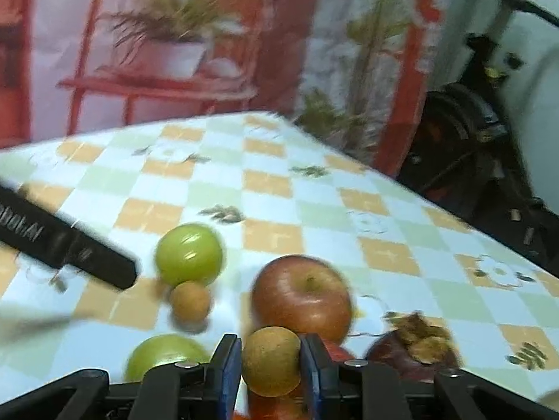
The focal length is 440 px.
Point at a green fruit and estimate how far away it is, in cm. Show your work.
Position in the image: (189, 253)
Opposite edges: (155, 255), (223, 254)
Size in pixels = √((223 - 155)² + (255 - 254)²) = 68 px
Physical size ≈ 4.5 cm
Depth = focal length · physical size / size in pixels = 440 · 4.5 / 68 = 29.1 cm
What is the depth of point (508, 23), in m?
0.97
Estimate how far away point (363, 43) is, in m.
1.01
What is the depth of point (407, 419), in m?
0.07
